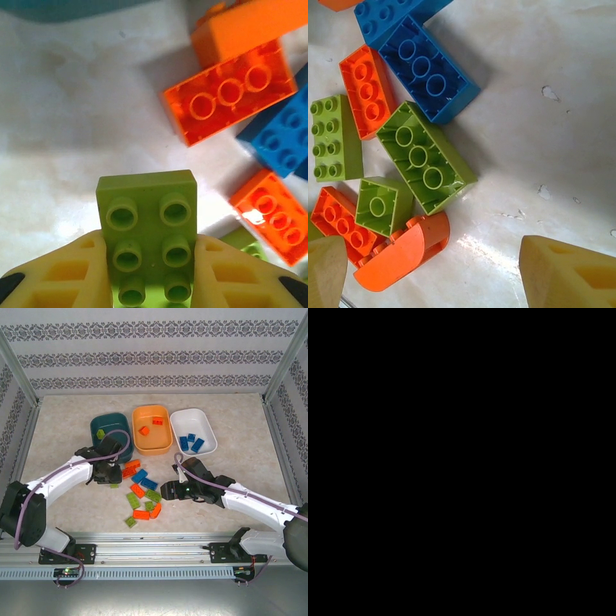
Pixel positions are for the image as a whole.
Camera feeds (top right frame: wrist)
Operator: How far across, left or right, is the curved orange brick at (406,251) from the jaws? (in millimeters)
Robot: Looks like 15 mm left.
Operator: In gripper-forward terms, how far away is the curved orange brick at (406,251) from the tips? (in millimeters)
Robot: Something like 49 mm.
Operator: Is it an upward or downward move in the gripper's image to point at the curved orange brick at (406,251)?
Robot: Head down to aim at the curved orange brick at (406,251).
